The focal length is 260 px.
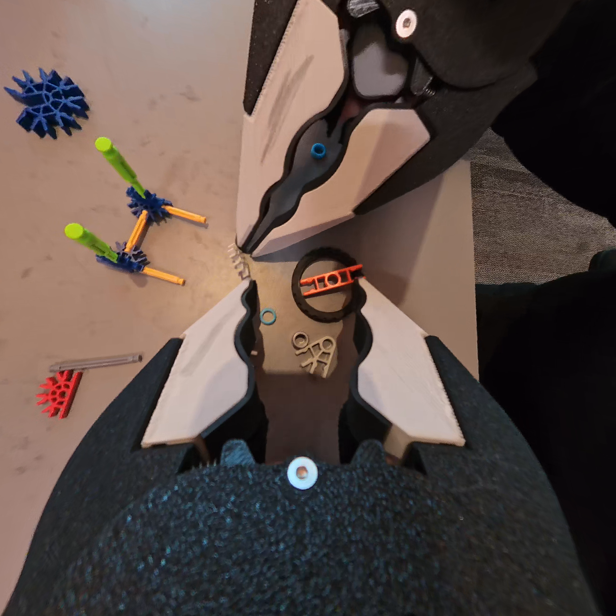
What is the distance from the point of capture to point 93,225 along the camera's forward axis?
0.471ft

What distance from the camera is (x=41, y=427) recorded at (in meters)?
0.127

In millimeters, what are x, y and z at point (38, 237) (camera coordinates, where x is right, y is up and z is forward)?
(-144, 38, 138)

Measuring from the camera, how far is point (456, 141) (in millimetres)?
100

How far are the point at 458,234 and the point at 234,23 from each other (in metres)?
0.209

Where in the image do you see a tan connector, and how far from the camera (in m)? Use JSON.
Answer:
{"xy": [315, 356], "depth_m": 0.148}

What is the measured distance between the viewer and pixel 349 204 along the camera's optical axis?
0.119 meters

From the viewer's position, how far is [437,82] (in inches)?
3.75

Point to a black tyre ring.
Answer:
[298, 293]

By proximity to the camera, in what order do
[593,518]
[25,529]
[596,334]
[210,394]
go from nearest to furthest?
[210,394] → [25,529] → [593,518] → [596,334]

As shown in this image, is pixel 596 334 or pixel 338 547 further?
pixel 596 334

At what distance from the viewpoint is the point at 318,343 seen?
152 mm

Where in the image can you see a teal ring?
[267, 316]

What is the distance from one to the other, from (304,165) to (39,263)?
0.523 ft

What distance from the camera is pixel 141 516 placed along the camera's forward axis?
0.045 m

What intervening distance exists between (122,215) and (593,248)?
1.671 m

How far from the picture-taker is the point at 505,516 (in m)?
0.049

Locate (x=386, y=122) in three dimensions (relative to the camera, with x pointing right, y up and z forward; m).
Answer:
(0.030, 0.071, 0.099)

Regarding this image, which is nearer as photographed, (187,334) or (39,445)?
(187,334)

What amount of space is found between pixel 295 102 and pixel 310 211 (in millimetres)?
41
